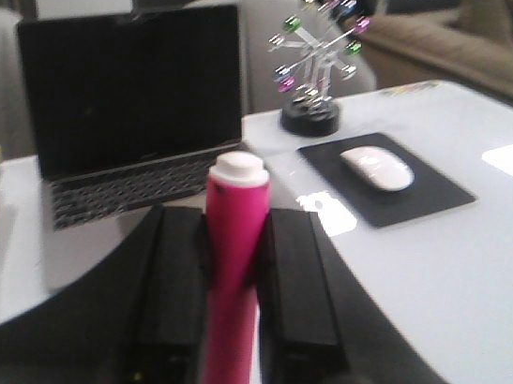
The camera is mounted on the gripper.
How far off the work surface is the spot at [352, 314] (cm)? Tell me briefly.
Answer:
Its height is 29.2 cm.
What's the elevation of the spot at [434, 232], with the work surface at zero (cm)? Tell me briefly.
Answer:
Its height is 0.0 cm.
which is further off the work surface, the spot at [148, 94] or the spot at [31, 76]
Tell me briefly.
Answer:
It's the spot at [31, 76].
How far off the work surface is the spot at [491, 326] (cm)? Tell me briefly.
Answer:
It's 0.0 cm up.
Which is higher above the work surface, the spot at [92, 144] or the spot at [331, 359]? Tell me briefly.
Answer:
It's the spot at [331, 359].
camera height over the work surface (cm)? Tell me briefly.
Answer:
The camera is at 35.5 cm.
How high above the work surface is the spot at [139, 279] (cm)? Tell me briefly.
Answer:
Its height is 29.4 cm.
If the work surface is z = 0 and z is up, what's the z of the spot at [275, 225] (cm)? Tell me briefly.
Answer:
It's 28.7 cm up.
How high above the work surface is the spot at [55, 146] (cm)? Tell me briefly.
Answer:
It's 5.8 cm up.
